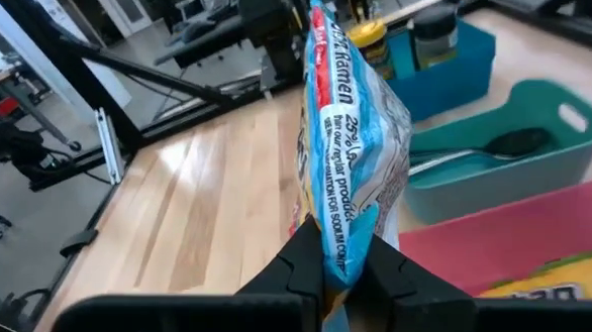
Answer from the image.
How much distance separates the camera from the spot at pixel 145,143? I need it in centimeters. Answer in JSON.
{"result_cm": 70}

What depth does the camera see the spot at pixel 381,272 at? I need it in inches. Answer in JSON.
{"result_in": 3}

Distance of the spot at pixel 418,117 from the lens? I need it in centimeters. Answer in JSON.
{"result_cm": 40}

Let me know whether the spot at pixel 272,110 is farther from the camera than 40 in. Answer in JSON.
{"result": false}

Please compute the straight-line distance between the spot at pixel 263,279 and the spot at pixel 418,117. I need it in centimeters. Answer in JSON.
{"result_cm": 38}

